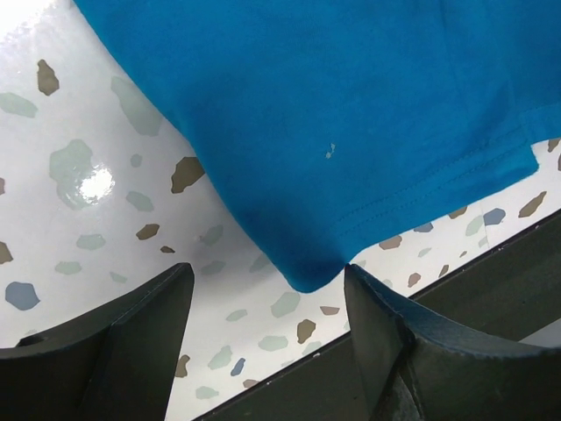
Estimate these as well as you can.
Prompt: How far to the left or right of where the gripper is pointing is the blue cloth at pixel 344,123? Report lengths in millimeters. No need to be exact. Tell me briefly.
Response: Roughly 31 mm to the right for the blue cloth at pixel 344,123.

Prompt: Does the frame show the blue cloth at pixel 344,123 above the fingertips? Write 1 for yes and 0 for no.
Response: 1.

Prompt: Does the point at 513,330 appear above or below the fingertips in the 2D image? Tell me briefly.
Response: The point at 513,330 appears below the fingertips in the 2D image.

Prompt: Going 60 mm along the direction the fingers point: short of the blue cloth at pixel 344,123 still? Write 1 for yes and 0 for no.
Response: 0

